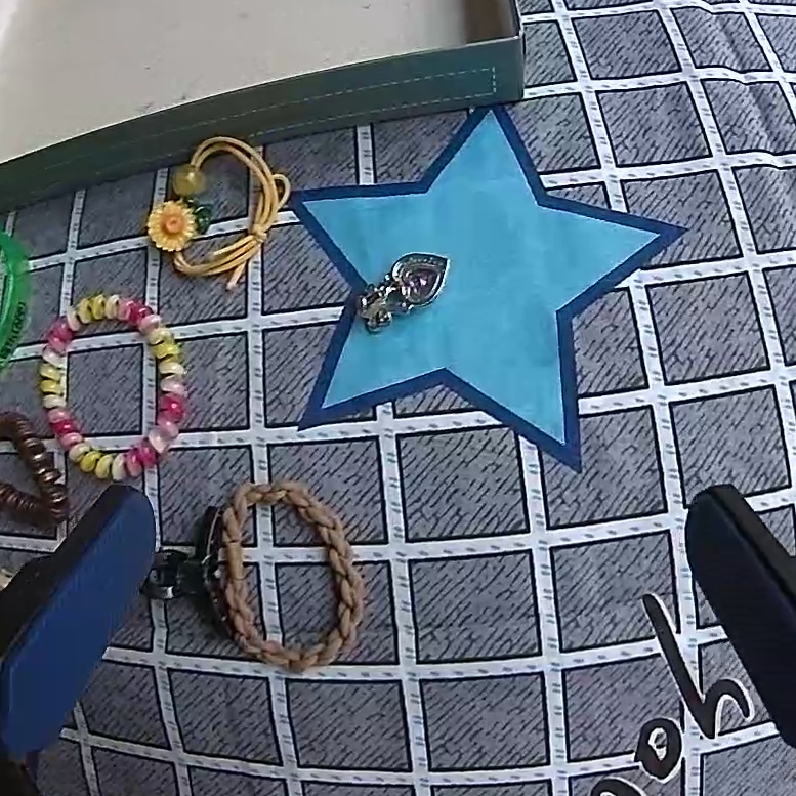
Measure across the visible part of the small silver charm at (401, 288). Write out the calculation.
Physical span ≈ 3.4 cm
Edge pixels: (359, 317), (446, 259)
Span in the image = √((446 - 359)² + (317 - 259)²) = 105 px
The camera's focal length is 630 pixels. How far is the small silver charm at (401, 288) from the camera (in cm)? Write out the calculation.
Distance from the camera = focal length · physical span / span in the image = 630 · 3.4 / 105 = 20.4 cm
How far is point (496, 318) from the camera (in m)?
0.20
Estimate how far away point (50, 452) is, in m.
0.21
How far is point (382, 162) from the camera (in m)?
0.23
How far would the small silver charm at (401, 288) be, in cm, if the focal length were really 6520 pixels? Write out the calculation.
Distance from the camera = focal length · physical span / span in the image = 6520 · 3.4 / 105 = 211.1 cm
